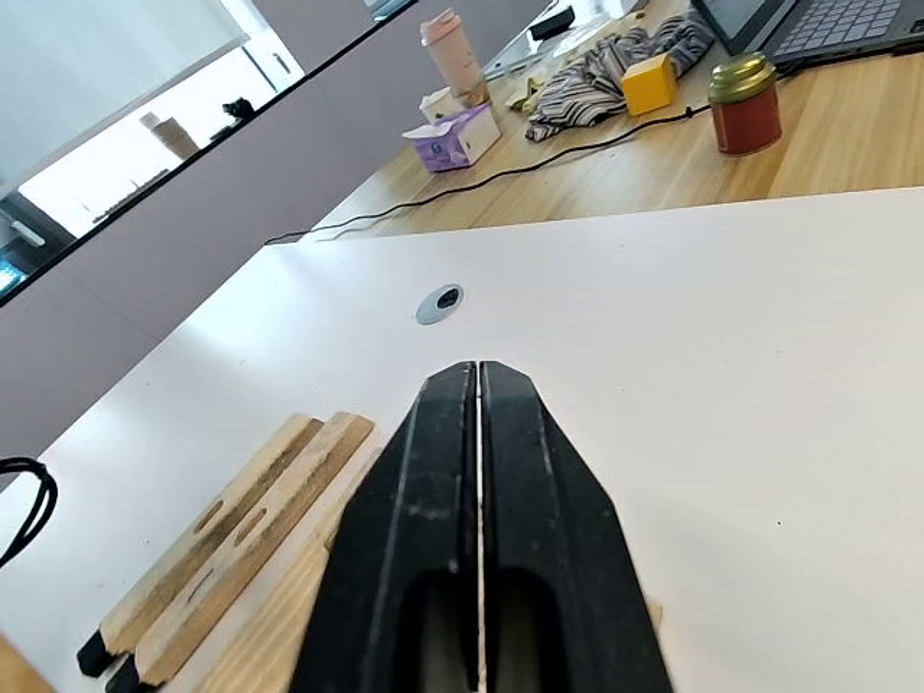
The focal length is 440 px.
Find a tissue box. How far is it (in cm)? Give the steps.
Pixel: (448, 145)
Edges: (419, 155), (497, 127)
Apparent size = √((497 − 419)² + (155 − 127)²) = 83 px
Real size ≈ 14.8 cm
Distance = focal length × real size ÷ apparent size = 440 × 14.8 ÷ 83 = 78.5 cm
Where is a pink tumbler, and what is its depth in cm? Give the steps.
Pixel: (443, 39)
Edges: (439, 69), (473, 52)
Apparent size = √((473 − 439)² + (69 − 52)²) = 38 px
Real size ≈ 7.7 cm
Distance = focal length × real size ÷ apparent size = 440 × 7.7 ÷ 38 = 89.2 cm
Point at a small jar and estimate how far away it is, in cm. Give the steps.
Pixel: (742, 87)
Edges: (740, 56), (748, 153)
Apparent size = √((748 − 740)² + (153 − 56)²) = 97 px
Real size ≈ 8.2 cm
Distance = focal length × real size ÷ apparent size = 440 × 8.2 ÷ 97 = 37.2 cm
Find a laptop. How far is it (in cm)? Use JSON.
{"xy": [797, 32], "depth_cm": 47.7}
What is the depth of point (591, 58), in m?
0.657
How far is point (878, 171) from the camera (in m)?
0.313
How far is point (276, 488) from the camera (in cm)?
36.0
